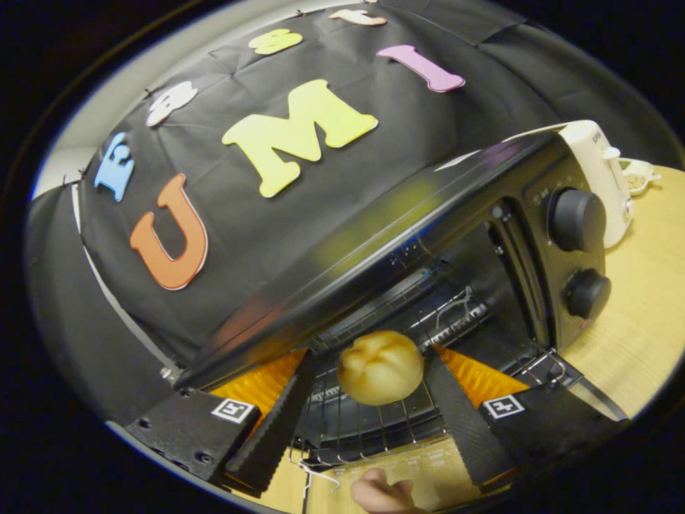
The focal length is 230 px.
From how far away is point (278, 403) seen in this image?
0.080m

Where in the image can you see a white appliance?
(601, 172)

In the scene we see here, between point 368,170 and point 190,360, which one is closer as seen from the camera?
point 368,170

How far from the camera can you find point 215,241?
49.9 centimetres

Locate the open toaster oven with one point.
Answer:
(405, 235)

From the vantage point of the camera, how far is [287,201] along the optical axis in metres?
0.477

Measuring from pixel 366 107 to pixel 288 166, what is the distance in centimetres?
24.4

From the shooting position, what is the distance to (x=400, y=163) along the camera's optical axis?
0.441 m

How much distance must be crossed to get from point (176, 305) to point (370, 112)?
0.751 metres

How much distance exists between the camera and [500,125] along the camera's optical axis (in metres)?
0.406

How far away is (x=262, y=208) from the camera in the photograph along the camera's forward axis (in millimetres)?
484

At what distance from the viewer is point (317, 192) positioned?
1.536ft

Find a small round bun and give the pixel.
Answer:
(380, 366)

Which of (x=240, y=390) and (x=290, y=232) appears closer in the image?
(x=240, y=390)

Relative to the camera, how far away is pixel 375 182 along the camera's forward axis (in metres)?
0.451

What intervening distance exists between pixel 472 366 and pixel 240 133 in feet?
2.202

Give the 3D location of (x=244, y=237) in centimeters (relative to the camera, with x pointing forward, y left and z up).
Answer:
(49.2, 22.1, 5.1)

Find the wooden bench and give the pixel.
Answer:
[648,300]

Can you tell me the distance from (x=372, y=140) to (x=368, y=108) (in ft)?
0.358

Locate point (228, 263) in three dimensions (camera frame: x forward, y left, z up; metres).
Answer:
(0.500, 0.266, -0.015)

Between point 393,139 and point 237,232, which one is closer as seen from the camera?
point 393,139
